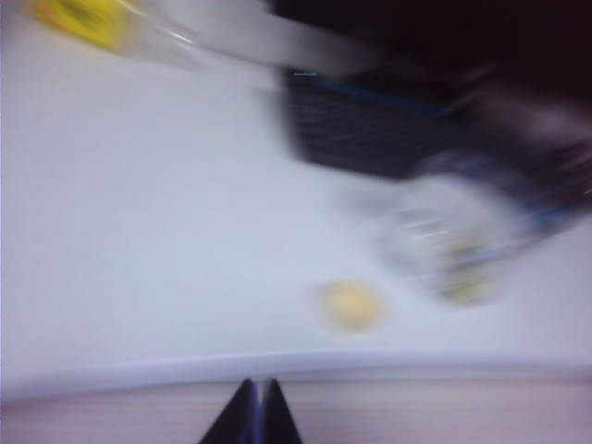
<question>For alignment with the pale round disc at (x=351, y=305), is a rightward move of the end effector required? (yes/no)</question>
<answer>Yes.</answer>
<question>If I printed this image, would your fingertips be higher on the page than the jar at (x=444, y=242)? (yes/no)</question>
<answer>No.</answer>
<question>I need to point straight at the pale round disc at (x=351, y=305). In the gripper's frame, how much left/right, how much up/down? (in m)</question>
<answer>Right 0.04 metres; down 0.09 metres.</answer>
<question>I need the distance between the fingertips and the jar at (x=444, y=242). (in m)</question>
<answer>0.29 metres.</answer>
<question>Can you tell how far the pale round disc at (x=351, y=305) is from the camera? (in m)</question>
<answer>0.26 metres.</answer>
